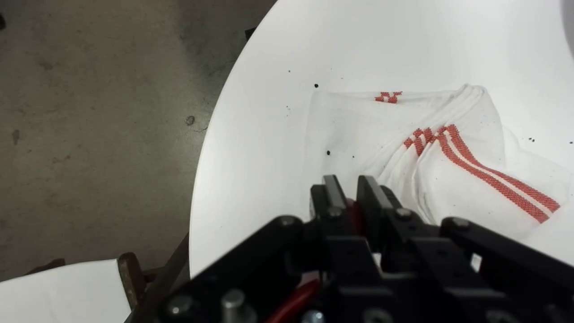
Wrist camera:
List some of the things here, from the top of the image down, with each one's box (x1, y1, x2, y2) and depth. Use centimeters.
- white red striped towel: [302, 85, 571, 240], 34.3 cm
- white chair: [0, 236, 188, 323], 69.9 cm

